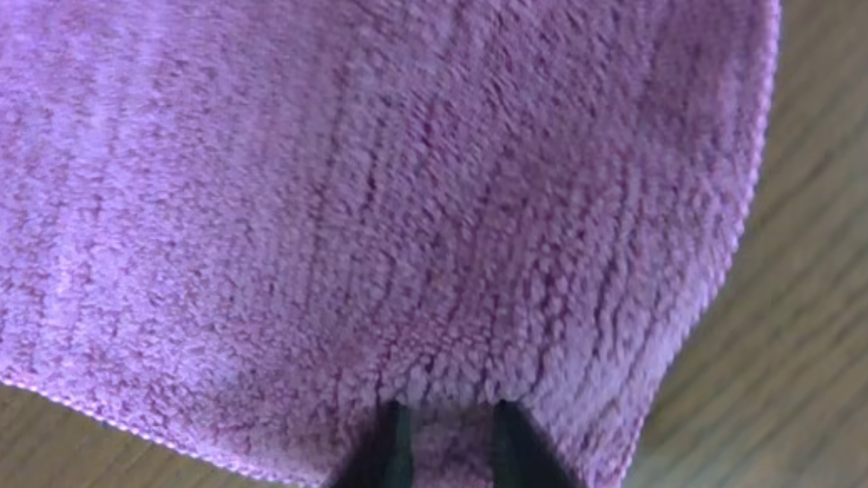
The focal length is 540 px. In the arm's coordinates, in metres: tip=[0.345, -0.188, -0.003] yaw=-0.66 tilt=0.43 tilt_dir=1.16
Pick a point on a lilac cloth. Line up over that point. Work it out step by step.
Lilac cloth: at (333, 179)
Going straight down, the gripper lands at: (444, 439)
Offset right in the picture ≈ -0.021 m
Offset up in the picture ≈ 0.047 m
Picture right, in the arm's axes = (cos(yaw), sin(yaw)) = (cos(-0.66), sin(-0.66)) = (0.790, -0.613)
Picture up, in the arm's axes = (-sin(yaw), cos(yaw)) = (0.613, 0.790)
Move = offset right × picture right + offset up × picture up = -0.021 × (0.790, -0.613) + 0.047 × (0.613, 0.790) = (0.012, 0.050) m
Goal = tip + move = (0.345, -0.188) + (0.012, 0.050) = (0.357, -0.138) m
Length of the move = √(0.012² + 0.050²) = 0.051 m
Lined up to begin with (within 0.02 m)? 0.051 ≥ 0.02, so no
